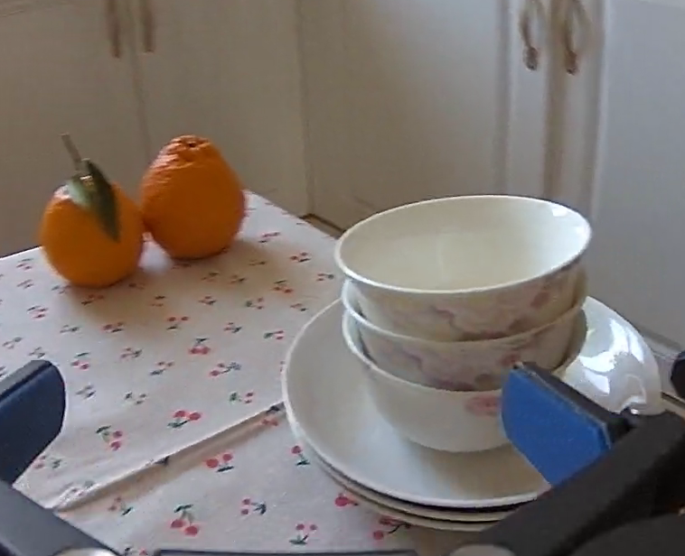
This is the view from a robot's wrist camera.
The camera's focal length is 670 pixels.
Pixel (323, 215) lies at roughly 61 inches from the camera.
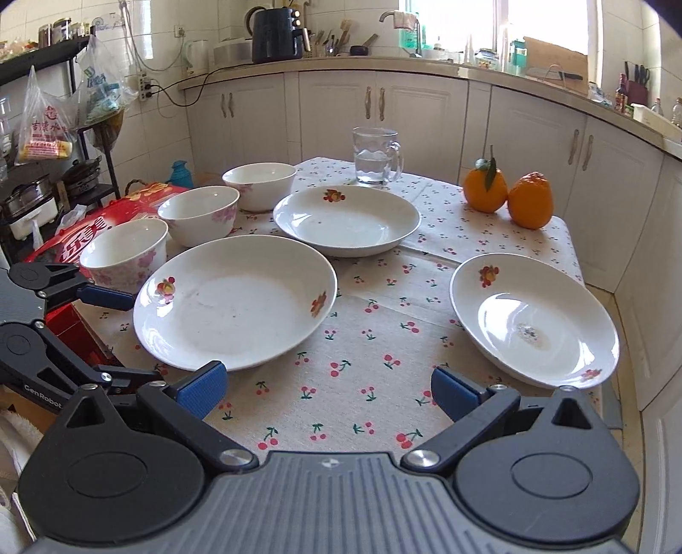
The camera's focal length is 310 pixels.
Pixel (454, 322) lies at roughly 11 inches from the camera.
